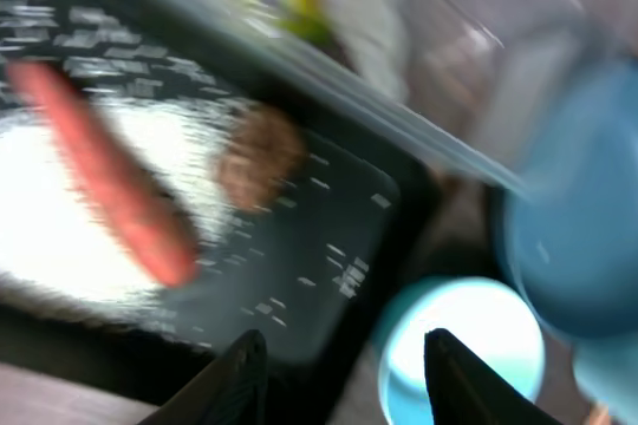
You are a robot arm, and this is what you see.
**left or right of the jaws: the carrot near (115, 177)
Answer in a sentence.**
I'd say left.

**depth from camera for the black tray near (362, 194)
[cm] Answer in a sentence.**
Its depth is about 26.4 cm.

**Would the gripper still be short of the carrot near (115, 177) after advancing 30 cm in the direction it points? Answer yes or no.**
no

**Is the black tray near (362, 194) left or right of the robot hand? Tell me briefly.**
Right, that's it.

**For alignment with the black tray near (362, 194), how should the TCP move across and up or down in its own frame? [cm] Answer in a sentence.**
It's 1.1 cm to the right and 3.2 cm down.

